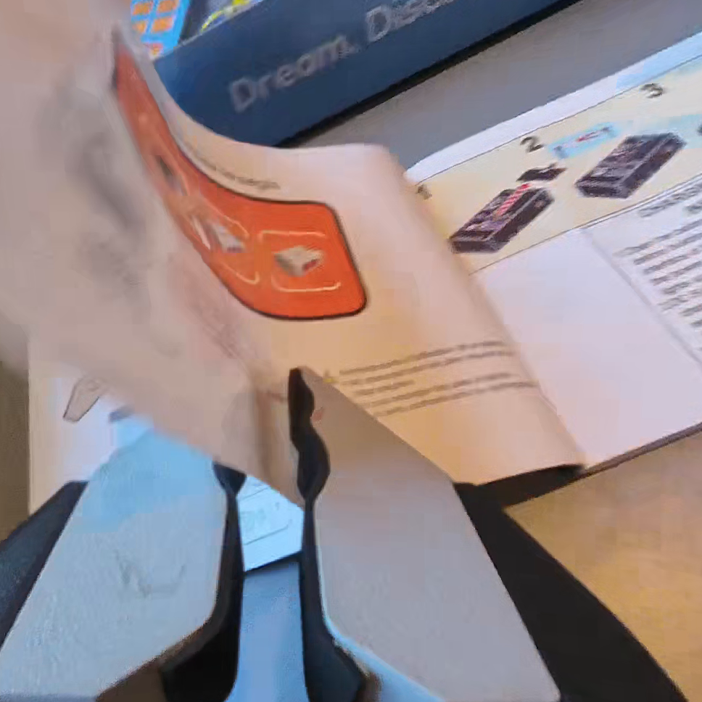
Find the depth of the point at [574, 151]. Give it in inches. around 9.2 in
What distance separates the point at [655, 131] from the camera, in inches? around 9.1 in
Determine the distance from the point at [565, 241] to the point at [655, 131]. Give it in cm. around 5.5 cm
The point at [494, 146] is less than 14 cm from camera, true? nope
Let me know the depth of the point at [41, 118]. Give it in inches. around 2.7 in
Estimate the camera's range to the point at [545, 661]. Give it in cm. around 6.7 cm
